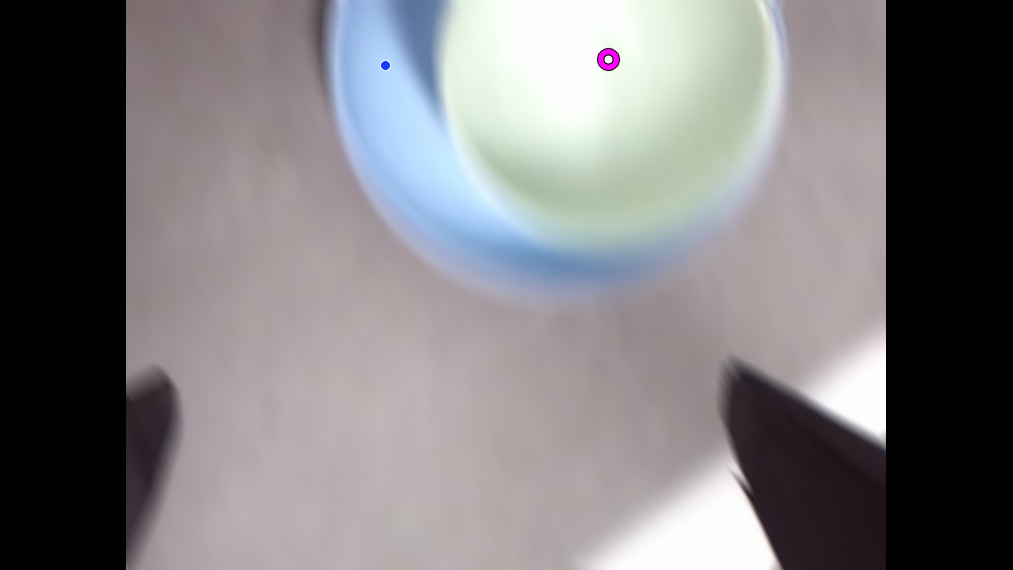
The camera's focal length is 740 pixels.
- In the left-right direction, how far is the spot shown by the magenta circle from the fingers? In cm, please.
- Seen from the wrist camera, the spot shown by the magenta circle is offset from the fingertips by 6.9 centimeters right.
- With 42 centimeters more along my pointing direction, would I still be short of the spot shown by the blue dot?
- no
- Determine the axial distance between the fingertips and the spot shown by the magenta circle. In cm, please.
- Depth-wise, along the approach, the spot shown by the magenta circle lies in front of the fingers by 23.2 centimeters.
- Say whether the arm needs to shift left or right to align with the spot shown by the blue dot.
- To bring the tool in line with the spot shown by the blue dot, nudge it left.
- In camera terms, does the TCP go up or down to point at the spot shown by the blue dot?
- For the jaws to point directly at the spot shown by the blue dot, the camera frame direction is up.
